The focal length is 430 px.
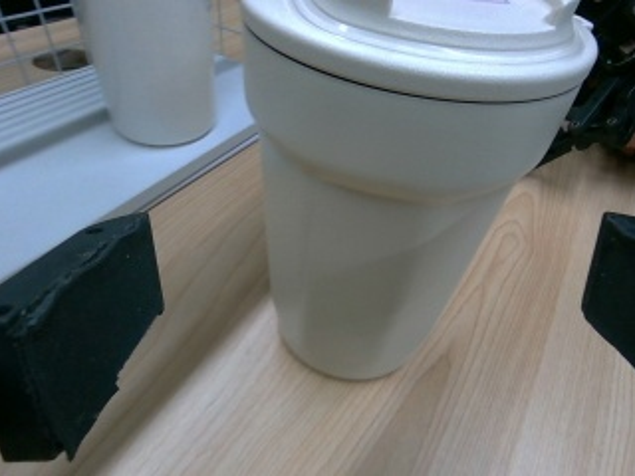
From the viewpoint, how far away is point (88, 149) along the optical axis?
0.264 meters

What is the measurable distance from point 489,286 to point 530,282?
0.025 metres

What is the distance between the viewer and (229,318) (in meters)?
0.203

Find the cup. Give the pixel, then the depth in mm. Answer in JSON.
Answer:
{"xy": [387, 187], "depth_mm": 104}

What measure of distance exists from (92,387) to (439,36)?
0.301 ft

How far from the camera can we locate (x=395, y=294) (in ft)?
0.459

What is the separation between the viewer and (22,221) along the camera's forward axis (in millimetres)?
218

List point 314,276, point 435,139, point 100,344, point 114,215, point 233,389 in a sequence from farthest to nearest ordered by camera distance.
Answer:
point 114,215, point 233,389, point 314,276, point 435,139, point 100,344

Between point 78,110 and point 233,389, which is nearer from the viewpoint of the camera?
point 233,389

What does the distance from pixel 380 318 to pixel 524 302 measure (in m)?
0.114

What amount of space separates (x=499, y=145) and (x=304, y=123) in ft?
0.148

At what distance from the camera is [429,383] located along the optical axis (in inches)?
7.26

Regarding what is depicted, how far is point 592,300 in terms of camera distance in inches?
3.16

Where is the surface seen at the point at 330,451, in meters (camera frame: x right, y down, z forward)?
(0.005, 0.081, 0.162)

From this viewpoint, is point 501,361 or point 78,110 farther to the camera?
point 78,110

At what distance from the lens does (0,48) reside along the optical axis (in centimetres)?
39.1

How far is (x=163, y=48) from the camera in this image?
22.8 cm

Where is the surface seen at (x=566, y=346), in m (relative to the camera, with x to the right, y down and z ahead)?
(0.122, 0.053, 0.203)
